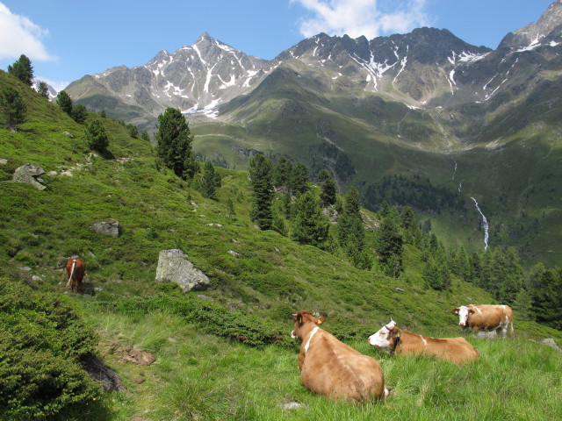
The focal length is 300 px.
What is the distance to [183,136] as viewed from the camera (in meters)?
52.9

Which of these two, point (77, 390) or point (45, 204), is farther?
point (45, 204)

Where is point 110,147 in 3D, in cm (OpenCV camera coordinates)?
(-2538, -933, 4403)

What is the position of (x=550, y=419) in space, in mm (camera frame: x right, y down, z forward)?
(3658, 2846, 4027)

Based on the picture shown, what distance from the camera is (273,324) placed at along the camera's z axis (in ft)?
42.9

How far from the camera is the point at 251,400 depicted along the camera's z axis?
217 inches

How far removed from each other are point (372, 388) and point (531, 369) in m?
4.59

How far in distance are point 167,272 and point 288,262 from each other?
598 inches

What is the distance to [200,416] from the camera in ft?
16.0

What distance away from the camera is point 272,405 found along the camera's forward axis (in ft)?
18.5

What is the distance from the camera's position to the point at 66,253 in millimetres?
16609

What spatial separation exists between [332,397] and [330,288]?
23334 millimetres

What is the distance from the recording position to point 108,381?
227 inches

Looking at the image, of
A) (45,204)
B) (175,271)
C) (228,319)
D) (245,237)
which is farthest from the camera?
(245,237)

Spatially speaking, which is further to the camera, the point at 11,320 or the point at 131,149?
the point at 131,149

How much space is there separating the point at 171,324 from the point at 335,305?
660 inches

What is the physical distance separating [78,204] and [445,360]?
2530 centimetres

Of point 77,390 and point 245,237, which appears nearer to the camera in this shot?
point 77,390

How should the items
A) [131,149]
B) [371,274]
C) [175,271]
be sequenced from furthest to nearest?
1. [131,149]
2. [371,274]
3. [175,271]

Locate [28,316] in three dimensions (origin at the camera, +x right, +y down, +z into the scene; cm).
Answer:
(-473, 198, 555)

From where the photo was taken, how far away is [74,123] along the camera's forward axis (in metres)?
48.3

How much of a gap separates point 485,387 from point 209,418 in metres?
5.04

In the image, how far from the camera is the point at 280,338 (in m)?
11.0
